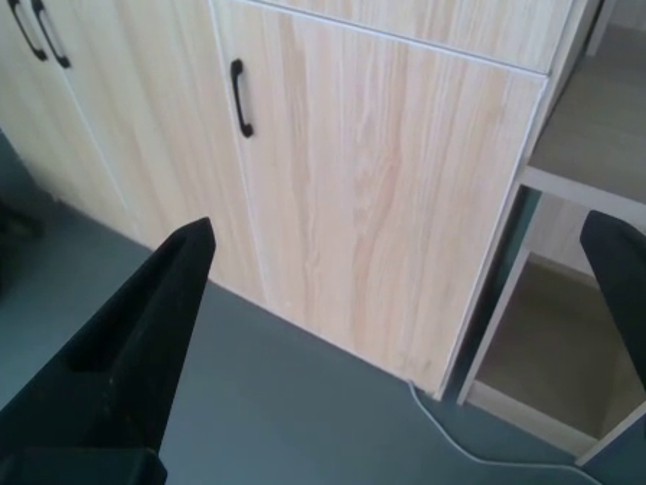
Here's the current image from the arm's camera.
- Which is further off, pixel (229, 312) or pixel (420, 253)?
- pixel (229, 312)
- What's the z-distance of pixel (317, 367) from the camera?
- 1081 mm
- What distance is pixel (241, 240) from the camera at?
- 951 mm
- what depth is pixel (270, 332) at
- 1140 mm
